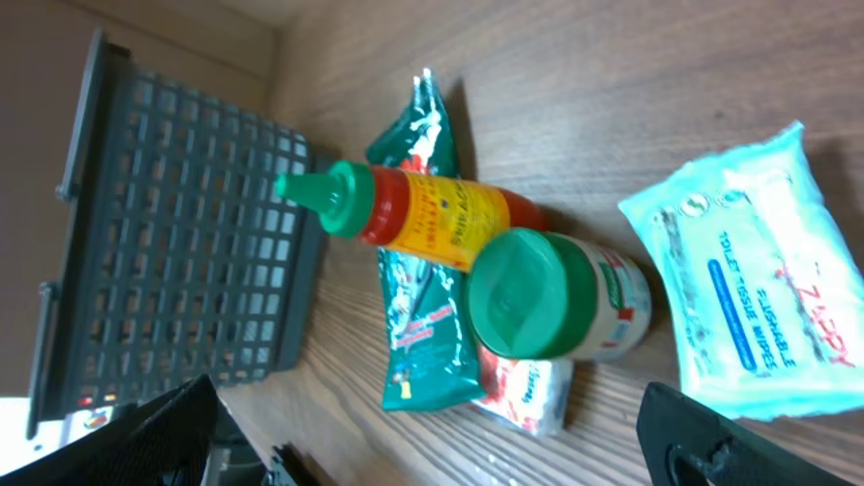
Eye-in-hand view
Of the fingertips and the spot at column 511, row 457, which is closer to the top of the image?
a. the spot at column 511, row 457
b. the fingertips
b
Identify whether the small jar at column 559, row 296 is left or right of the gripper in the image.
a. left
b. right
b
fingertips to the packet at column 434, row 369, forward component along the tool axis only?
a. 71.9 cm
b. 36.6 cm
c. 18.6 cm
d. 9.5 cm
c
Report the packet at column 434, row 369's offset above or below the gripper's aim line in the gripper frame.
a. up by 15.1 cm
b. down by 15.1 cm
b
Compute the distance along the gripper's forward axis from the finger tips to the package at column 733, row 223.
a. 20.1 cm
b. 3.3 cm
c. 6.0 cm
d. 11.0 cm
d
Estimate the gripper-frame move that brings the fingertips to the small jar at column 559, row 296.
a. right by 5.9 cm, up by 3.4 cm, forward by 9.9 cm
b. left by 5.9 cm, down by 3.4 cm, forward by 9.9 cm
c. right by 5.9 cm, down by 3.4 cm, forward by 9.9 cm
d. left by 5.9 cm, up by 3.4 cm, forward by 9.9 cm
c
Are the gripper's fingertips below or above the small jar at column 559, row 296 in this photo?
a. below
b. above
a
